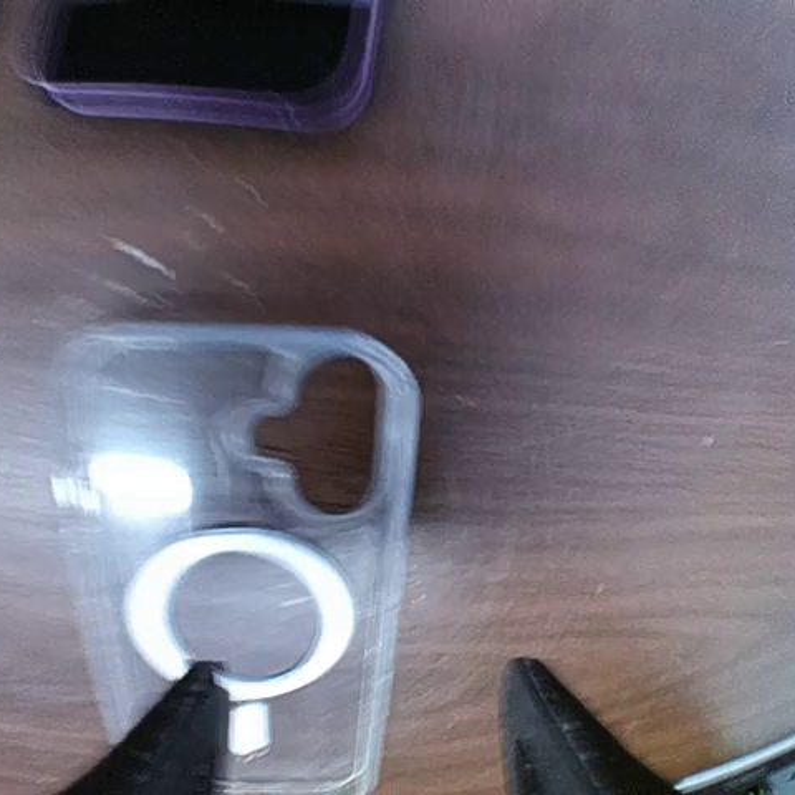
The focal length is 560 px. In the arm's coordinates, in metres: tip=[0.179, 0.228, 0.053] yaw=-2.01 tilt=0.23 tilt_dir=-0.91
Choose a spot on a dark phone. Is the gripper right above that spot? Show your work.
Dark phone: at (245, 45)
Where the gripper would land: (343, 566)
Offset right in the image ~ -0.020 m
Offset up in the image ~ 0.127 m
Image right, in the arm's axes = (cos(yaw), sin(yaw)) = (cos(-2.01), sin(-2.01)) = (-0.425, -0.905)
Image up, in the arm's axes = (-sin(yaw), cos(yaw)) = (0.905, -0.425)
Move = offset right * image right + offset up * image up = -0.020 * (-0.425, -0.905) + 0.127 * (0.905, -0.425) = (0.123, -0.036) m
Goal = tip + move = (0.179, 0.228) + (0.123, -0.036) = (0.302, 0.192) m
Length of the move = sqrt(0.123**2 + (-0.036)**2) = 0.128 m
Lined up (within 0.02 m)? 0.128 >= 0.02, so no
